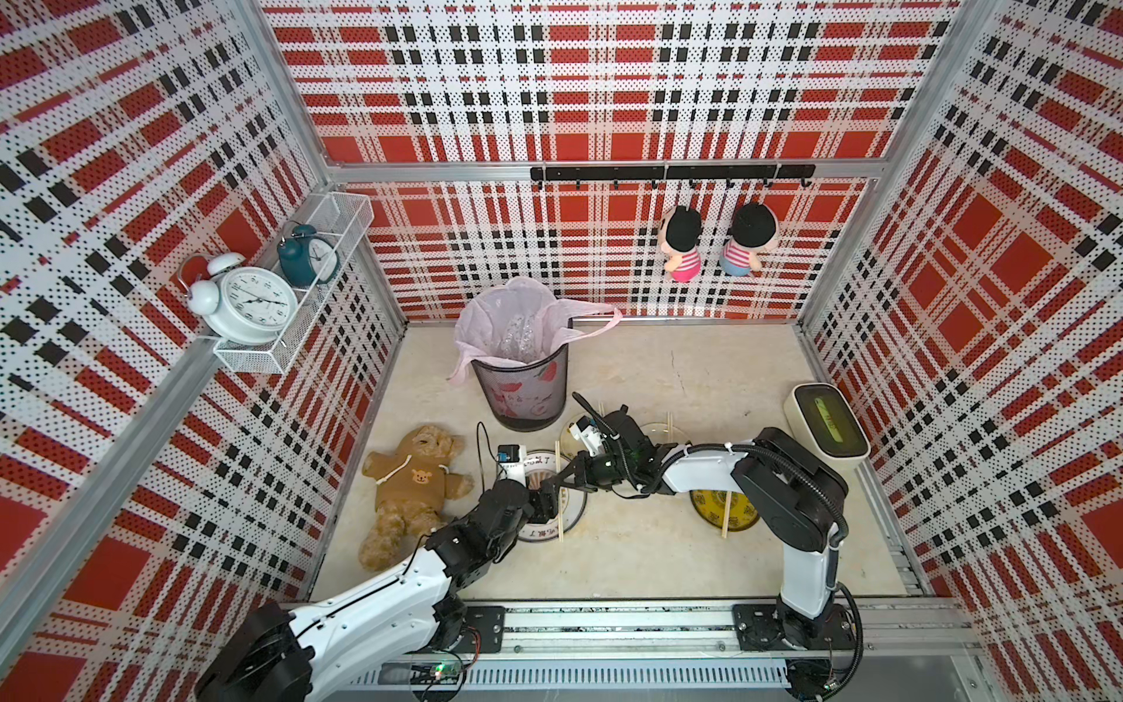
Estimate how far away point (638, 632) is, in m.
0.761
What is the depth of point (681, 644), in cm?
74.4
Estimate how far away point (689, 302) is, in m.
1.266
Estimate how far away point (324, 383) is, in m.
0.931
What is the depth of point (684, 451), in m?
0.651
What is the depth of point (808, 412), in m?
0.965
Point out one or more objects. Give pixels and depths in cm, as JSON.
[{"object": "black mesh trash bin", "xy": [531, 396], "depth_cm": 89.3}, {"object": "doll with pink dress", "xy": [681, 252], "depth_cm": 99.1}, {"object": "green circuit board", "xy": [448, 672], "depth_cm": 70.3}, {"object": "pink plastic bin liner", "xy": [515, 322], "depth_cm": 98.2}, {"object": "doll with striped shirt", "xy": [739, 257], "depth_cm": 100.6}]
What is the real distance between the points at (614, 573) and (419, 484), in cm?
41.9
